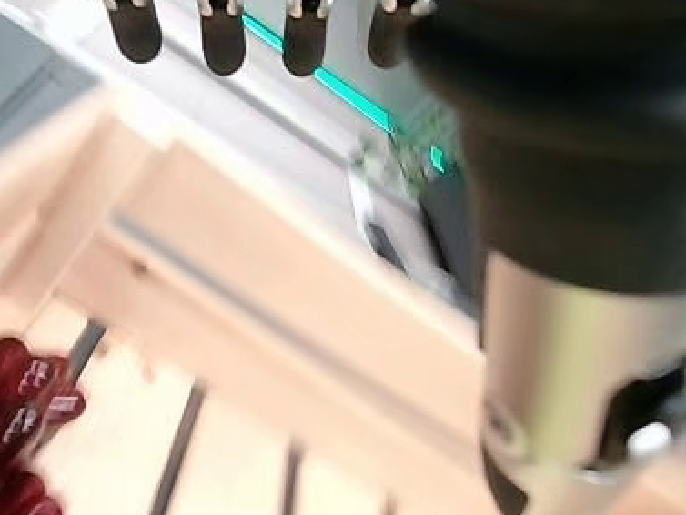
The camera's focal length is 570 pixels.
nearer item, the surface at (x=503, y=75) vs the surface at (x=548, y=328) = The surface at (x=503, y=75).
the surface at (x=530, y=206) depth from viewpoint = 0.072 m.
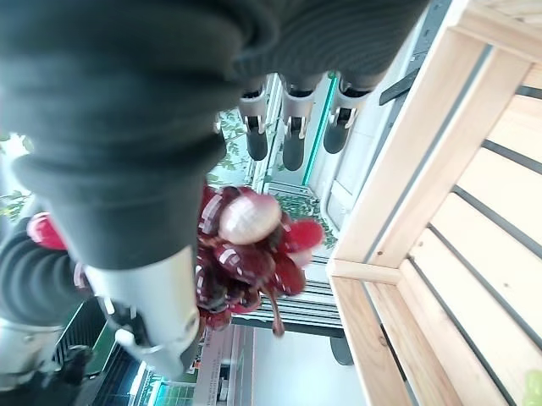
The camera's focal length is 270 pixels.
nearer item, the surface at (x=446, y=86) vs the surface at (x=407, y=214) = The surface at (x=446, y=86).
the surface at (x=512, y=292) depth from viewpoint = 0.286 m.
